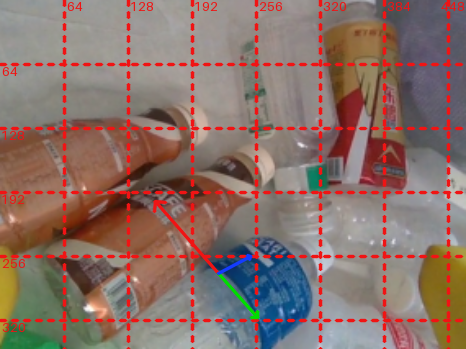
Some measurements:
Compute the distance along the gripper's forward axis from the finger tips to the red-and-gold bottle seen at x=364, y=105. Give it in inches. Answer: 8.5 inches
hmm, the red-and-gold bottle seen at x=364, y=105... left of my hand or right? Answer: Right
